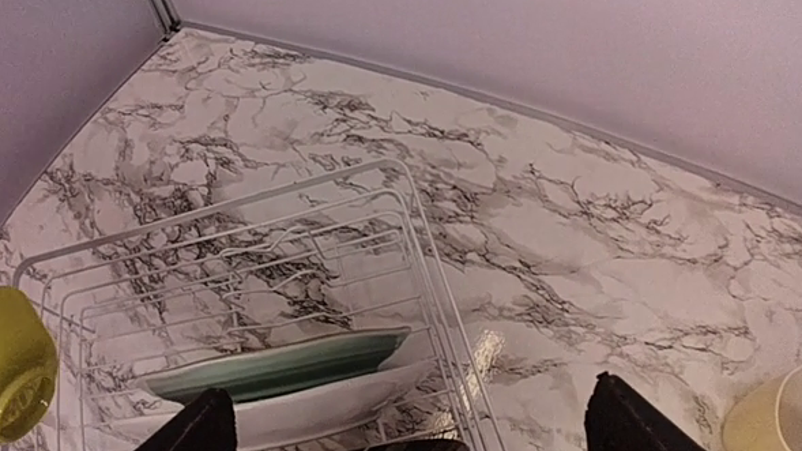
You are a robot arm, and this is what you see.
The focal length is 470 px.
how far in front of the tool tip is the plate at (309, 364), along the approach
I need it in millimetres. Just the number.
100
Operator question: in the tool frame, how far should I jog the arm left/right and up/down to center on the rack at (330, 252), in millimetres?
73 to the left, then 187 down
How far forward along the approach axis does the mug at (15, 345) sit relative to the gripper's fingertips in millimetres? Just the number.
67
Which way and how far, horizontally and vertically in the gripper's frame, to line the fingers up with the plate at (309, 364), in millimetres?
48 to the left, then 97 down
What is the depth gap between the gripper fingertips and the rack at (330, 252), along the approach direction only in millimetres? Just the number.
330
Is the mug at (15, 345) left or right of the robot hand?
left
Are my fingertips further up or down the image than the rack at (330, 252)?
down
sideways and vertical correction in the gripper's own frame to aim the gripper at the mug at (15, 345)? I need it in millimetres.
214 to the left, then 77 down
